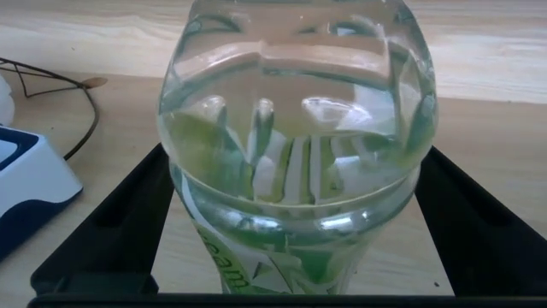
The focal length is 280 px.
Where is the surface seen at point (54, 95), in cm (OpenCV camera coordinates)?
(-35.9, -9.5, 45.7)

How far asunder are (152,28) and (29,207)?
1.065ft

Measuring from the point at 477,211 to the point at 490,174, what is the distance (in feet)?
0.84

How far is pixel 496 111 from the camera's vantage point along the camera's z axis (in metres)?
0.36

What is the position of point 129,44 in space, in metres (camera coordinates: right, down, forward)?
(-0.241, -0.184, 0.470)

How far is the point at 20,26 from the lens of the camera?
498 millimetres

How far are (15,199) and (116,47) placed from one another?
348mm

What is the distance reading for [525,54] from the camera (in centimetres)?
33.9

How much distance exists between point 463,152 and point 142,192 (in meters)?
0.33

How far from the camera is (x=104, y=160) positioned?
12.57 inches

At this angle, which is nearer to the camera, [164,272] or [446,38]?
[164,272]

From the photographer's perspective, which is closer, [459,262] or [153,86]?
[459,262]

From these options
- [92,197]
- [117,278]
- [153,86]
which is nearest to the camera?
[117,278]

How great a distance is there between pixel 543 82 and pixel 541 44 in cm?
5.3

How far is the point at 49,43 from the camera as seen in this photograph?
50.6 cm

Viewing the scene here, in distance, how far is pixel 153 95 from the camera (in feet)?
1.45

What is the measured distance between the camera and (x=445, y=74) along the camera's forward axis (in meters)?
0.37

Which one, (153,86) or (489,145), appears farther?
(153,86)

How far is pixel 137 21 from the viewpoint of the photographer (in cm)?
44.3

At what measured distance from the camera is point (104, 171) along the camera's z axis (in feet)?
1.00

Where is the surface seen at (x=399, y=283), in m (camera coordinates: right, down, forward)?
(0.091, 0.093, 0.198)

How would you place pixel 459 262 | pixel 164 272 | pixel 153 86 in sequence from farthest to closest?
pixel 153 86 → pixel 164 272 → pixel 459 262

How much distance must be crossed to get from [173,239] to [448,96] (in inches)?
15.62
